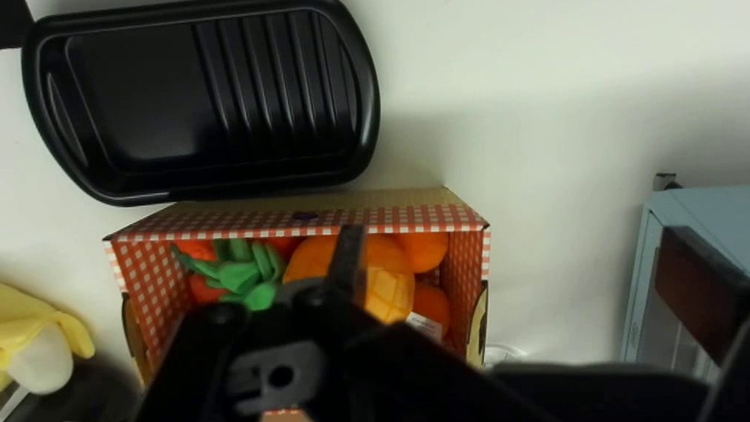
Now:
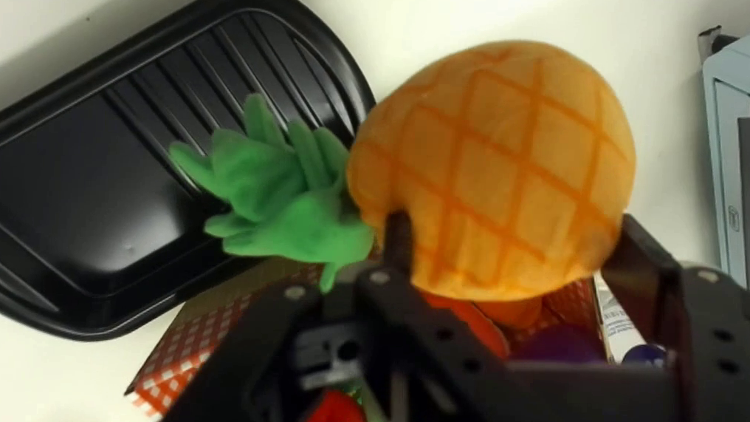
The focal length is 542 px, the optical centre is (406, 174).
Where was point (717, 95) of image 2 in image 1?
[648, 224]
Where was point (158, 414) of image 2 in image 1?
[118, 268]
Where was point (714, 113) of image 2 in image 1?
[643, 238]
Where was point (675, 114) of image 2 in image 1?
[618, 231]
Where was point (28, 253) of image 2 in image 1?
[87, 115]
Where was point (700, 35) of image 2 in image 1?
[657, 175]
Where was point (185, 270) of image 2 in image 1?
[189, 179]
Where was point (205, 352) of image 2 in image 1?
[175, 233]
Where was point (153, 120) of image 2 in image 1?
[218, 59]
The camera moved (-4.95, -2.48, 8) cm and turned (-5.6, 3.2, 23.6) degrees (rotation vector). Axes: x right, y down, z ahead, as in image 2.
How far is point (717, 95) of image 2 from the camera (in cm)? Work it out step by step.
Same point in image 1: (648, 224)
Lens distortion: small
Without the rotation = (648, 224) rotated by (5.6, -3.2, -23.6) degrees = (603, 79)
Disparity in x = 603 - 717 = -114 px
Pixels from centre = 603 - 406 = 197 px
Depth = (focal length * move right - pixels from centre * move ahead) / disparity = (542 * (-4.95) - 197 * 8) / (-114) = (-2682.9 - 1576) / (-114) = -4258.9 / (-114) = 37.4 cm
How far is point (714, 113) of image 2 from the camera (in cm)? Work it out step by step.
Same point in image 1: (643, 238)
Lens distortion: small
Without the rotation = (643, 238) rotated by (5.6, -3.2, -23.6) degrees = (604, 94)
Disparity in x = 604 - 714 = -110 px
Pixels from centre = 604 - 406 = 198 px
Depth = (focal length * move right - pixels from centre * move ahead) / disparity = (542 * (-4.95) - 198 * 8) / (-110) = (-2682.9 - 1584) / (-110) = -4266.9 / (-110) = 38.8 cm
